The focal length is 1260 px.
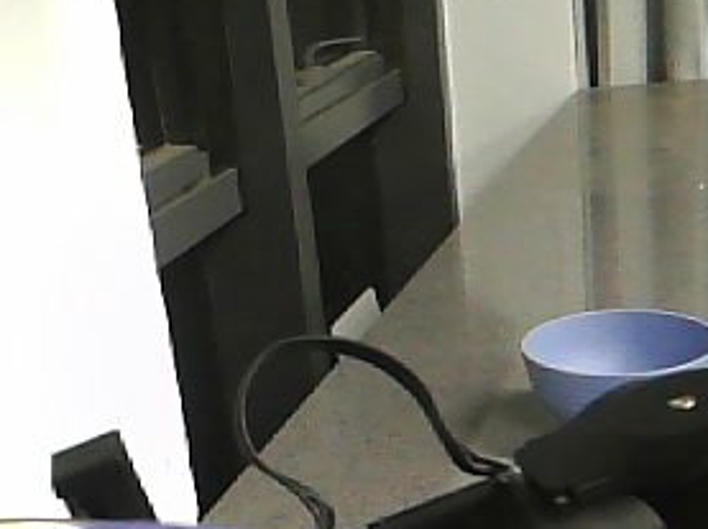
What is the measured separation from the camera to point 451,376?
1.202 m

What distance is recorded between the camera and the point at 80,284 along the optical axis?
2.600ft

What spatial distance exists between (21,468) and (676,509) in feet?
1.605

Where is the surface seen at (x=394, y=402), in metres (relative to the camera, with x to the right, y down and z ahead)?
(0.037, 0.125, 1.150)

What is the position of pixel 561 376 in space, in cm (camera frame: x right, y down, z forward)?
(15.8, 8.7, 99.6)

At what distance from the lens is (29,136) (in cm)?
73.6

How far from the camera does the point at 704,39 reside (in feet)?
8.609

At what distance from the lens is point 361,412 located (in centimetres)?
113.1

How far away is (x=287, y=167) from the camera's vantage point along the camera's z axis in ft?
6.043

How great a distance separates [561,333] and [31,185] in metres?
0.505

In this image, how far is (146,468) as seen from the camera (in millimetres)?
877

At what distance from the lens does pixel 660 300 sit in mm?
1357

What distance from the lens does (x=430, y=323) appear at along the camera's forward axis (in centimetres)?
135.8

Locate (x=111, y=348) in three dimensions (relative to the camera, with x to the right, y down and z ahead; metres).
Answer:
(-0.162, 0.056, 0.828)

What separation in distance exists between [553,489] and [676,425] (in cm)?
3.5

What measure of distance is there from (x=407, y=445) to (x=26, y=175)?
449mm

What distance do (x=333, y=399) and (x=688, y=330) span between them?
1.040 ft
